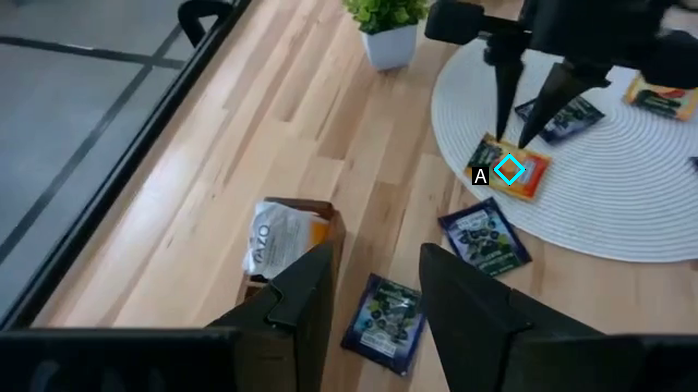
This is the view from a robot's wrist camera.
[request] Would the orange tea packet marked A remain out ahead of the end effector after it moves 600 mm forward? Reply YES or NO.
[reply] NO
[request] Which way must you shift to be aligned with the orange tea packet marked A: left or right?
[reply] right
